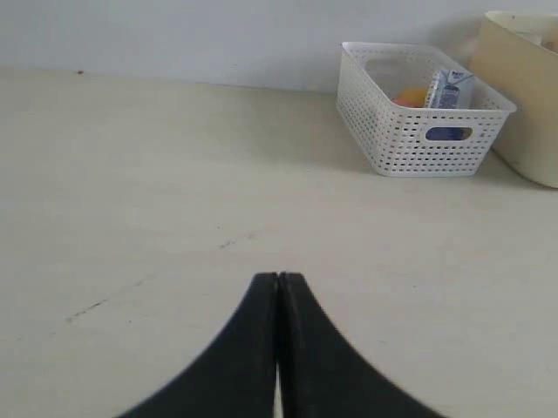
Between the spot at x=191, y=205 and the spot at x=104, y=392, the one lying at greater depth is the spot at x=191, y=205.
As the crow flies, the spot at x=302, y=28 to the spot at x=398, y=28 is 5.5 inches.
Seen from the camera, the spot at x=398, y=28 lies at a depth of 24.4 inches.
